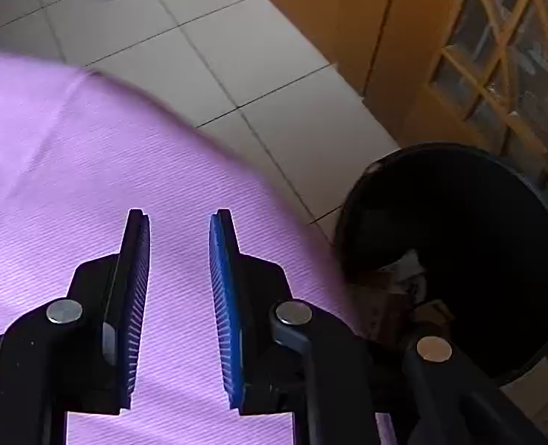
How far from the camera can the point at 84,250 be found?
0.619 feet

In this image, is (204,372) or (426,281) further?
(426,281)

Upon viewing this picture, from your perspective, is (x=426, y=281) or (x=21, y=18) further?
(x=21, y=18)

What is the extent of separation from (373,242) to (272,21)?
0.74m

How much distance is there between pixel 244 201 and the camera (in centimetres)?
20.5

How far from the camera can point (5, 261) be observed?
0.598 feet

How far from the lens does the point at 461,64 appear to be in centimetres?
63.6

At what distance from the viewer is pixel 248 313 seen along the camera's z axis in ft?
0.28

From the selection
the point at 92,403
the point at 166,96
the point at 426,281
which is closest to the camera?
the point at 92,403

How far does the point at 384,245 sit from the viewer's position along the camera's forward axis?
1.688 ft

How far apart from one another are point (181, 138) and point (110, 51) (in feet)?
2.98

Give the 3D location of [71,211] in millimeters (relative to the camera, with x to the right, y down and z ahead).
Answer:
(-92, -3, 195)

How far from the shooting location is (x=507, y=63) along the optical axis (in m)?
0.55

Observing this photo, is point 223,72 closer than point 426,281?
No

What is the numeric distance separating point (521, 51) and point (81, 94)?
568 mm

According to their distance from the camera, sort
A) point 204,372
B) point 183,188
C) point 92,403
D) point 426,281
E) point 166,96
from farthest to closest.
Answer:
point 166,96 > point 426,281 > point 183,188 > point 204,372 > point 92,403

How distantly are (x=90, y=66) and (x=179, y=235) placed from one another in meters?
0.93

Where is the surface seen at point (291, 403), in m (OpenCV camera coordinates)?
(0.004, 0.032, 0.076)

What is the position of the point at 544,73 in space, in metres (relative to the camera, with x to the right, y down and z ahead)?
(0.378, -0.170, 0.515)

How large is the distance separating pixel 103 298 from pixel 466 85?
69.9 cm

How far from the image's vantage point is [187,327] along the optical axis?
0.596ft

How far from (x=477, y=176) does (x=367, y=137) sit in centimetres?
53.9

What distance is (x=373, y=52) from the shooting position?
2.671ft
